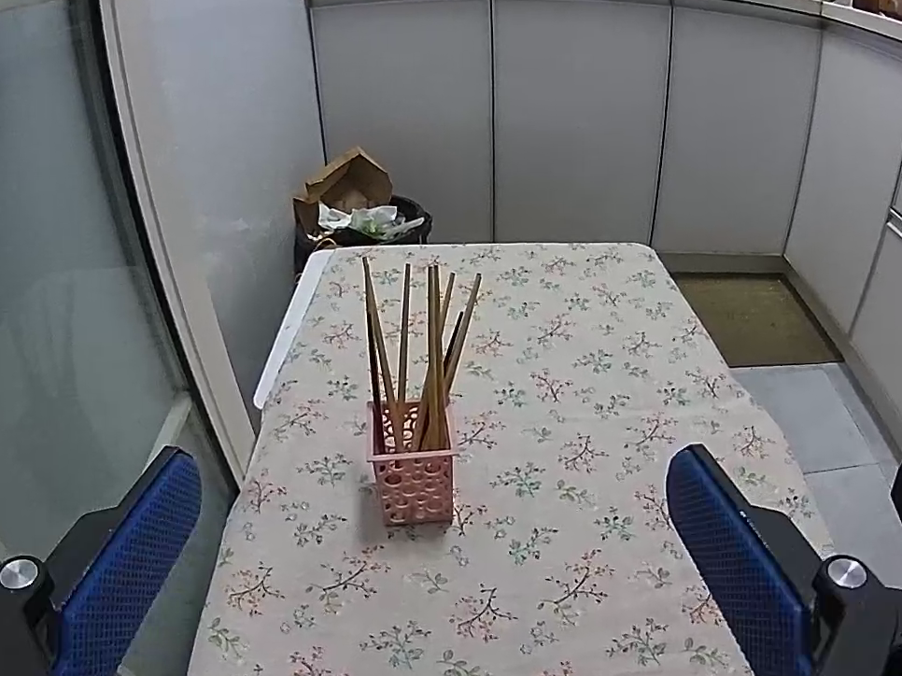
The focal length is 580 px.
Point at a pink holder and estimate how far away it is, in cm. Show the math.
Pixel: (414, 482)
Edge pixels: (372, 465), (453, 462)
Size in pixels = sqrt((453 - 372)**2 + (465 - 462)**2) = 81 px
True size ~ 7.0 cm
Distance = focal length * true size / size in pixels = 580 * 7.0 / 81 = 50.1 cm
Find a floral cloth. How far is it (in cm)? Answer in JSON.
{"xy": [542, 646], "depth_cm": 40.3}
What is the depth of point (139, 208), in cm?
39.9
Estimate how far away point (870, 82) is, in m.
0.89
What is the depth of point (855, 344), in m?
1.02
